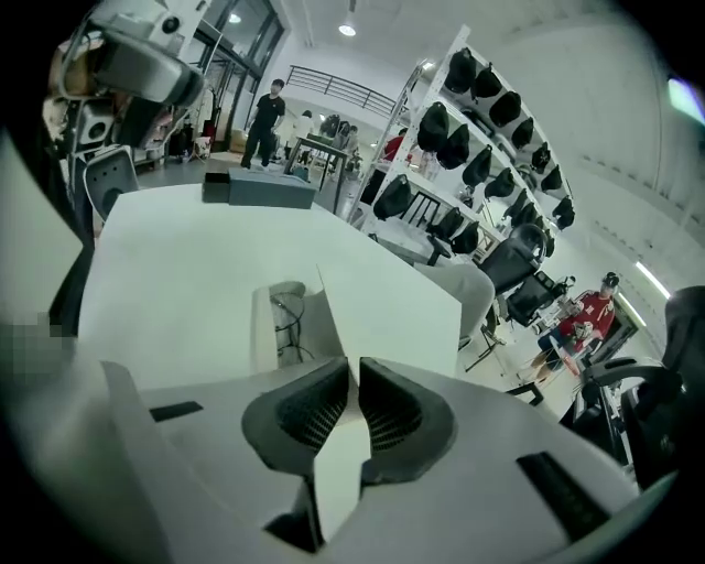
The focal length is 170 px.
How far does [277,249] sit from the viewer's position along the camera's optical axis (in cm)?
29.9

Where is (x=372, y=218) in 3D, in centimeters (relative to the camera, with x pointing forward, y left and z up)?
(93.5, -10.6, 33.9)

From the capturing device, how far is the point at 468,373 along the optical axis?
1.256 meters

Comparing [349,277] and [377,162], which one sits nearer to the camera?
[349,277]

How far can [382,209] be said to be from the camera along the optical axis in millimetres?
843

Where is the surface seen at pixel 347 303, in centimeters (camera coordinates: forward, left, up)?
(26.5, 1.1, -4.2)

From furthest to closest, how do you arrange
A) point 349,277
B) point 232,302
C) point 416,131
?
1. point 416,131
2. point 349,277
3. point 232,302

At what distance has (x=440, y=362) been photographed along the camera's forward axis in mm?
234

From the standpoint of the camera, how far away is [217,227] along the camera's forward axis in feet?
0.891

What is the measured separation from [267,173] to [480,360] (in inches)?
76.62

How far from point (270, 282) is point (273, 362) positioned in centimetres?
12.6

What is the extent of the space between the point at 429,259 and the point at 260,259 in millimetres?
1092

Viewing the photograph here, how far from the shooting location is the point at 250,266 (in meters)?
0.241

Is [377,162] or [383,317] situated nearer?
[383,317]

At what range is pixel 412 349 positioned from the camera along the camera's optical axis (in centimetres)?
23.9

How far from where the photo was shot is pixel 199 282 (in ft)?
0.585

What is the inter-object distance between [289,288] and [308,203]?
366mm
